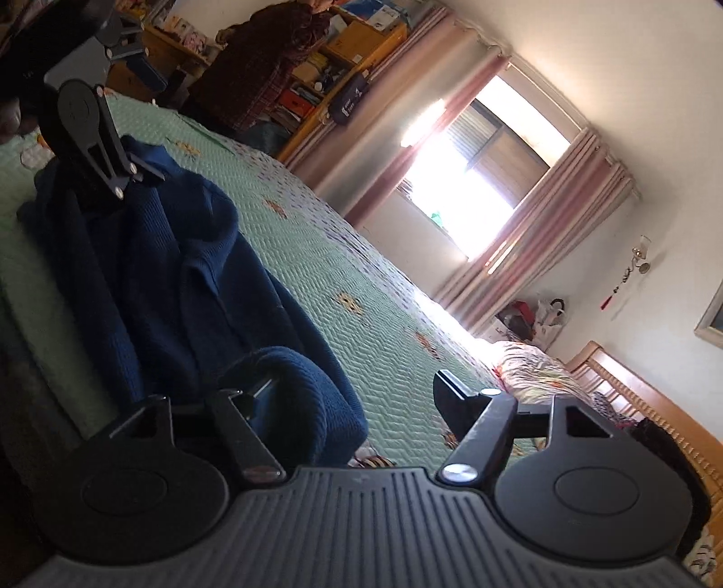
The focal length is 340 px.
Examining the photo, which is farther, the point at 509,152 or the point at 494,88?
the point at 509,152

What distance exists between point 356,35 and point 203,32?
111.7 centimetres

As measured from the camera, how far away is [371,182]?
242.9 cm

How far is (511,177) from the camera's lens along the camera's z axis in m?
2.945

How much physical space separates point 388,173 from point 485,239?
3.073 ft

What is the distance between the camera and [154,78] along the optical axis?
0.201 m

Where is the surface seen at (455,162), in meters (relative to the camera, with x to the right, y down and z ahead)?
(0.889, -1.273, 2.978)

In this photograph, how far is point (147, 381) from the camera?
0.190 metres

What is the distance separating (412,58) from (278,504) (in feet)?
9.558

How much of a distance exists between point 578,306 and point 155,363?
8.932 ft

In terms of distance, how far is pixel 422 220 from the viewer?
8.433 feet

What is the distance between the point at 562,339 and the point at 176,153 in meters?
2.536

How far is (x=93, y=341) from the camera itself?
6.82 inches

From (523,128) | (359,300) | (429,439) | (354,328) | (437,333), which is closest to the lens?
(429,439)

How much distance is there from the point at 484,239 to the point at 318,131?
160.0 centimetres

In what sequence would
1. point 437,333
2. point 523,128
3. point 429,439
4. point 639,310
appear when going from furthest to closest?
point 523,128 > point 639,310 > point 437,333 > point 429,439

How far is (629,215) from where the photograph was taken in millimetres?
2217

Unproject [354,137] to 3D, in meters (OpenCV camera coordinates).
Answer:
(-0.059, -1.184, 2.344)

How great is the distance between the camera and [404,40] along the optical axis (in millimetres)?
2120

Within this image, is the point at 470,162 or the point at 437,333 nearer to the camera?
the point at 437,333

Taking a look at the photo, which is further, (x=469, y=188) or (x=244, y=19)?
(x=469, y=188)

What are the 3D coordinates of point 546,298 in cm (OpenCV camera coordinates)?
(149.4, 2.5, 246.3)

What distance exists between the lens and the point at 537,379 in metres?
1.210
